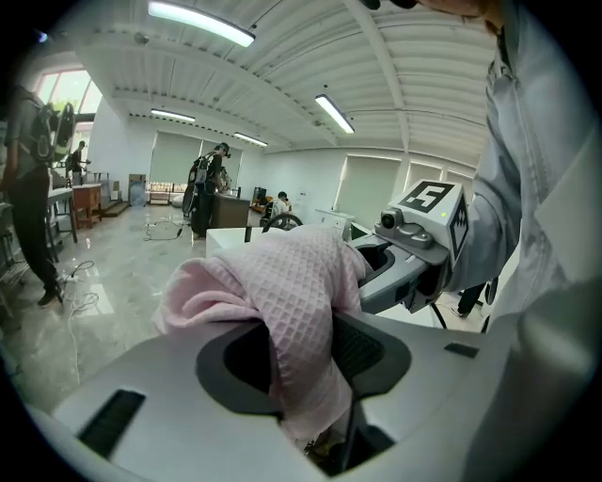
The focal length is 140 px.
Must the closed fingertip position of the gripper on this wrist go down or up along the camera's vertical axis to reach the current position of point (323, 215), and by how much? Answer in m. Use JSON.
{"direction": "up", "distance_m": 0.753}

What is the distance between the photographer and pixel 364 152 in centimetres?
340.8

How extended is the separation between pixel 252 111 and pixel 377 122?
2.902m

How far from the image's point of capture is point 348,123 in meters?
2.145

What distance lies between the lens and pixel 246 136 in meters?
3.595

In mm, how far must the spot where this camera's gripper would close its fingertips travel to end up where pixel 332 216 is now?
3666

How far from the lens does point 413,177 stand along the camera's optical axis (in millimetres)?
2805

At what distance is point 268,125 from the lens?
11.225ft

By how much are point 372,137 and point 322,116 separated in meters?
1.354

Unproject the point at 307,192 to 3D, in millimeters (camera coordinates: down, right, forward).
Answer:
(-1633, 186, 4645)

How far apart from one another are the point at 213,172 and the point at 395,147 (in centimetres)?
380.3

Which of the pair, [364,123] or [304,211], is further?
[304,211]

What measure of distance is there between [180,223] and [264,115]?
325.3 centimetres

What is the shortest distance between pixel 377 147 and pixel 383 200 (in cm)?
135.6

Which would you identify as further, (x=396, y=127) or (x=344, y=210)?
(x=344, y=210)

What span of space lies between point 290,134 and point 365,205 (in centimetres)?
316.9

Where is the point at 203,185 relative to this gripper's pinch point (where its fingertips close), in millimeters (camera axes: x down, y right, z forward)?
(-847, -1421, 1630)

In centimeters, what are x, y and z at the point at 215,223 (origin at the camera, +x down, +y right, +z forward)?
(-25.1, -124.2, 187.3)

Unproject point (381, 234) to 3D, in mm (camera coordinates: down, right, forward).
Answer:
(-7, 99, 163)

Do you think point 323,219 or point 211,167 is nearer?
point 211,167

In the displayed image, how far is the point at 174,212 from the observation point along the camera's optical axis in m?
3.052

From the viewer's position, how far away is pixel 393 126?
6.941 feet

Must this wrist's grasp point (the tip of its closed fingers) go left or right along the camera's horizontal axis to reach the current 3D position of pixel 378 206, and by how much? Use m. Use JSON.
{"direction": "right", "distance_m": 2.004}

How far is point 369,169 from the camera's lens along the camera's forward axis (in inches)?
135.93

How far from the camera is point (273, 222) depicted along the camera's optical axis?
0.583 m

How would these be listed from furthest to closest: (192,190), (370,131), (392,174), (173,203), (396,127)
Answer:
(173,203)
(392,174)
(370,131)
(396,127)
(192,190)

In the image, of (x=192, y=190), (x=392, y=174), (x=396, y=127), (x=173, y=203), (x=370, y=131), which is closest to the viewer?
(x=192, y=190)
